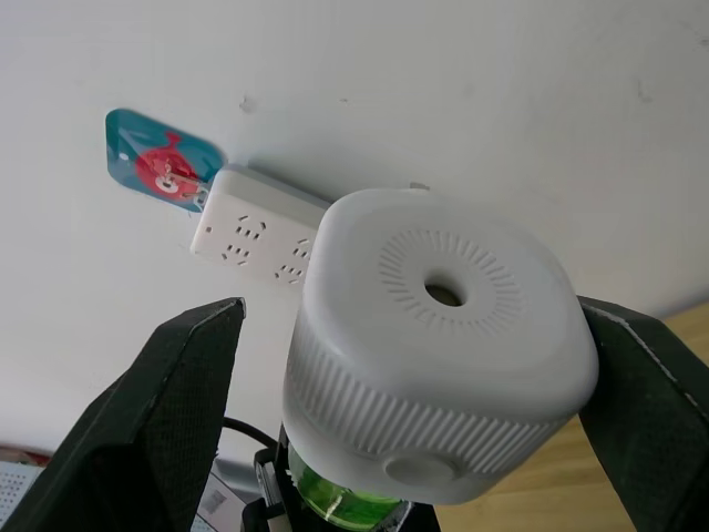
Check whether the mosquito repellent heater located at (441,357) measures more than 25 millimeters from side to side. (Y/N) Y.
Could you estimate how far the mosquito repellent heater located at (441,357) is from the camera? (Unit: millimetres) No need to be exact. Roughly 70 millimeters.
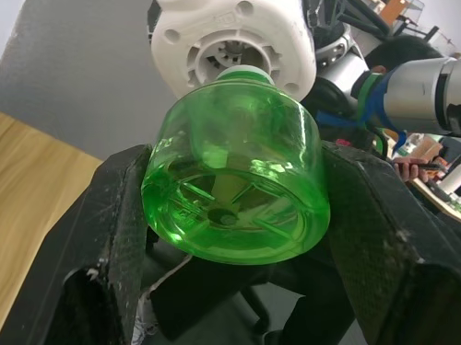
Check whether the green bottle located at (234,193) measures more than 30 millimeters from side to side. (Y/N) Y.
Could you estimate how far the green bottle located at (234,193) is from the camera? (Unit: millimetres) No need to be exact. Roughly 82 millimeters.
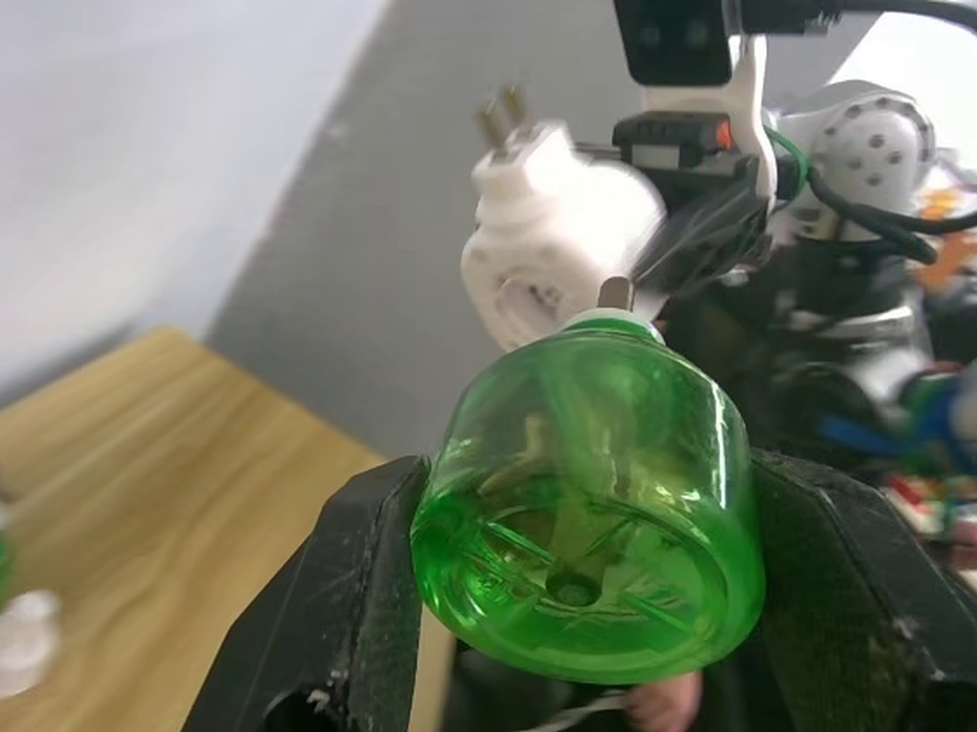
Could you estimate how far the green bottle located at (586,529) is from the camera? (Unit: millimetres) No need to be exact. Roughly 77 millimeters.
